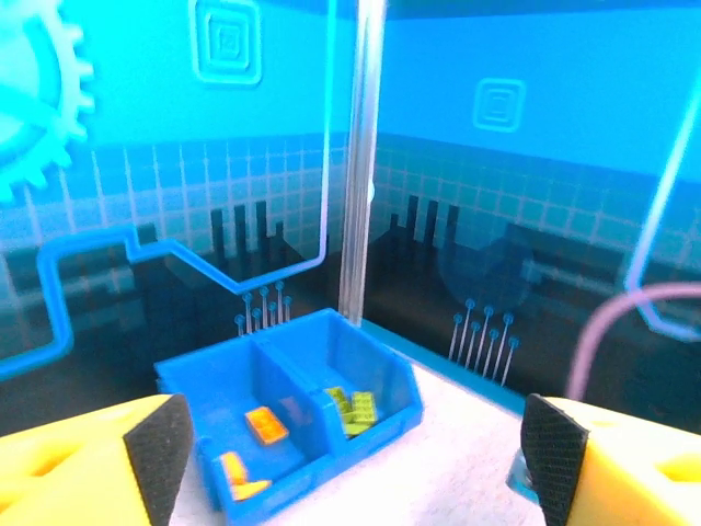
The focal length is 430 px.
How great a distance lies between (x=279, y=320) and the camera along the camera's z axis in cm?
86.0

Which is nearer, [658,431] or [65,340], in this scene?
[658,431]

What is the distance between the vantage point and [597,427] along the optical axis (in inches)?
2.87

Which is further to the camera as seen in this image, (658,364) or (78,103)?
(658,364)

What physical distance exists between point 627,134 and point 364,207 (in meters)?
0.476

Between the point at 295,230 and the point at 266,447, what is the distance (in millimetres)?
387

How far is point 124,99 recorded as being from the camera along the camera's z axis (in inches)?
20.94

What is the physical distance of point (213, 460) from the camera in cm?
45.8

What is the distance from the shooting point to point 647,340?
0.602m

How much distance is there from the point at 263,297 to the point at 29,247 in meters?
0.384

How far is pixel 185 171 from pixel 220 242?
0.432 ft

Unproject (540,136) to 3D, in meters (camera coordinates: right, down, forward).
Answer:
(0.283, -0.188, 0.631)

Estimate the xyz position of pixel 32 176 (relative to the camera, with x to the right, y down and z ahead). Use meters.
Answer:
(-0.368, -0.099, 0.487)

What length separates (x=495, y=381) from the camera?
0.794 m

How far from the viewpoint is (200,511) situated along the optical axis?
1.696 ft

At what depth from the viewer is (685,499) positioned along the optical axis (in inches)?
2.14

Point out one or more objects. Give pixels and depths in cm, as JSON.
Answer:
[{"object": "divider", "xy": [290, 377], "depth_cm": 59.1}]
